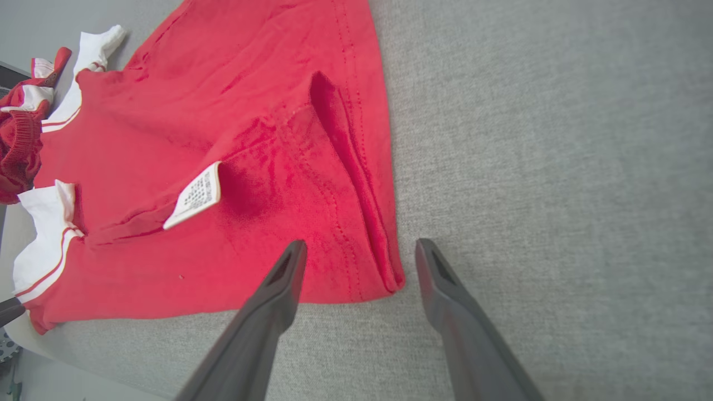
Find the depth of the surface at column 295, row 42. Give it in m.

0.156 m

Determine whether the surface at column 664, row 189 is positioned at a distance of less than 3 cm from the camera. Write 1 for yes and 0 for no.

0

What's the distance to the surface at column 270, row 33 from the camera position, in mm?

165 mm

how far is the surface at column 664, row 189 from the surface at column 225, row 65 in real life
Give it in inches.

8.7 in

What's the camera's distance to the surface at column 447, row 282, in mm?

81 mm

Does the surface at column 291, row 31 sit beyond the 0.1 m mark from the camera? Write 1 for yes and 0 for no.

1

